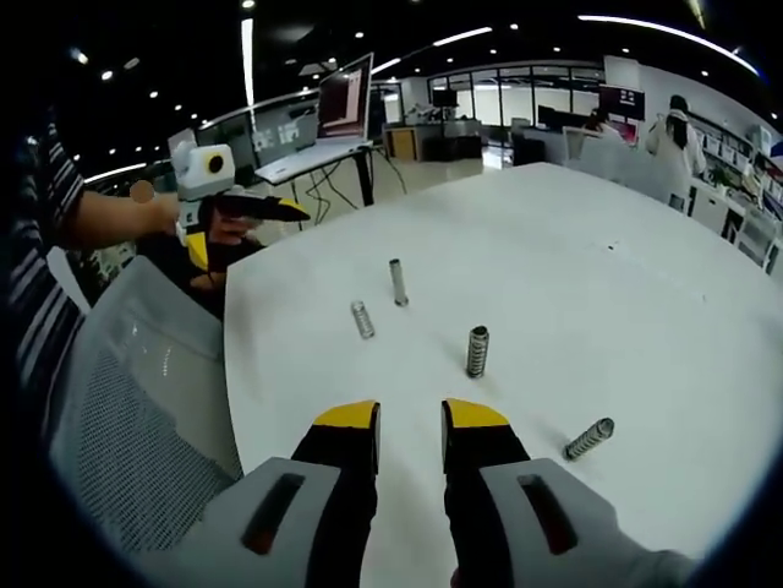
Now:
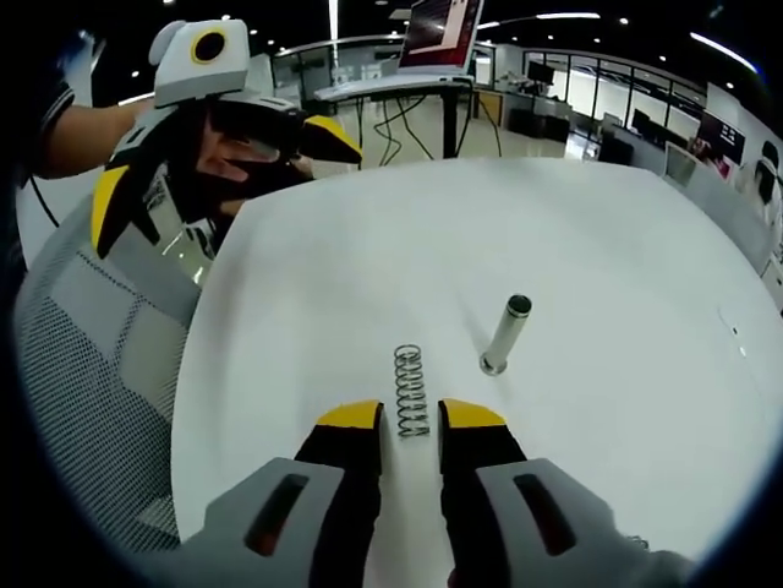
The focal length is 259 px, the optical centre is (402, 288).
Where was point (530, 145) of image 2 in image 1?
[448, 168]
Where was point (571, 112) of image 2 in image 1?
[481, 126]
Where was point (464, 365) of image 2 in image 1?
[386, 307]
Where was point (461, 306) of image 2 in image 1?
[381, 285]
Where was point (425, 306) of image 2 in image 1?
[362, 290]
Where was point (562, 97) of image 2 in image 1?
[469, 114]
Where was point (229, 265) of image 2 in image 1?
[238, 303]
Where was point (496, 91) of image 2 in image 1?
[407, 126]
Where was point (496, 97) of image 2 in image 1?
[407, 132]
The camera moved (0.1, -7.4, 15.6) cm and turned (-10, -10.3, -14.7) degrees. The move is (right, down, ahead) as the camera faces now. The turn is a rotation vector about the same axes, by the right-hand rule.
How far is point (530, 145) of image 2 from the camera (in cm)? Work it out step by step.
In image 1: (448, 168)
Lens distortion: too large to triangulate
Depth by eye ≈ 324.1 cm
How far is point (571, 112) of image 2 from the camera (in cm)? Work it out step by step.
In image 1: (481, 126)
Lens distortion: too large to triangulate
Depth by eye ≈ 325.9 cm
